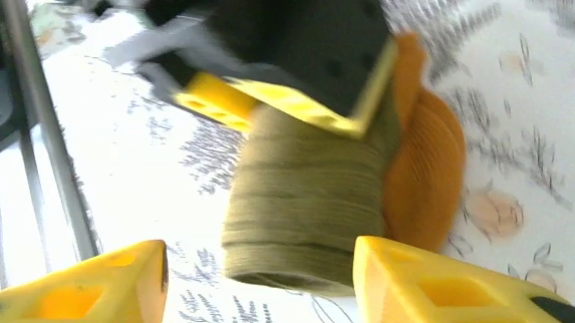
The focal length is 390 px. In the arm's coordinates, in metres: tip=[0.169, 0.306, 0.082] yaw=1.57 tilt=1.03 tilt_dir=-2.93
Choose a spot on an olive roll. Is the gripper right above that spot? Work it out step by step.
Olive roll: at (309, 201)
Spot straight below the gripper: (292, 275)
Offset right in the picture ≈ 0.007 m
Offset up in the picture ≈ 0.021 m
Picture right, in the arm's axes = (cos(yaw), sin(yaw)) = (cos(1.57), sin(1.57)) = (0.001, 1.000)
Picture up, in the arm's axes = (-sin(yaw), cos(yaw)) = (-1.000, 0.001)
Move = offset right · picture right + offset up · picture up = 0.007 · (0.001, 1.000) + 0.021 · (-1.000, 0.001) = (-0.021, 0.007) m
New position = tip + move = (0.169, 0.306) + (-0.021, 0.007) = (0.148, 0.313) m
Distance to move = √((-0.021)² + 0.007²) = 0.022 m
Lined up (within 0.02 m)? 0.022 ≥ 0.02, so no
